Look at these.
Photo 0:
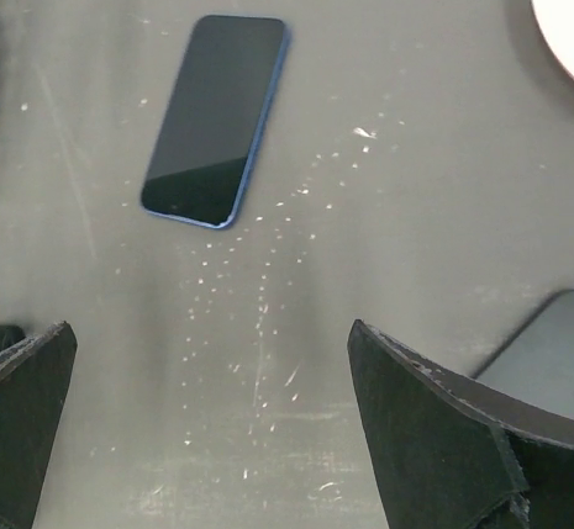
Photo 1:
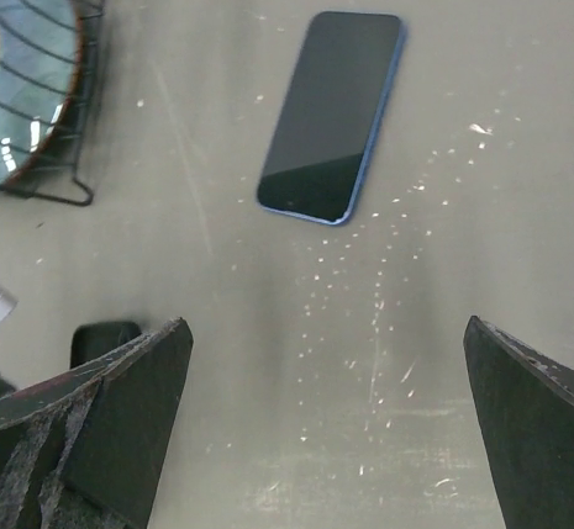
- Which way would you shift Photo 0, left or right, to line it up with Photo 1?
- right
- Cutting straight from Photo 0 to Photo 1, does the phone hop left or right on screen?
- right
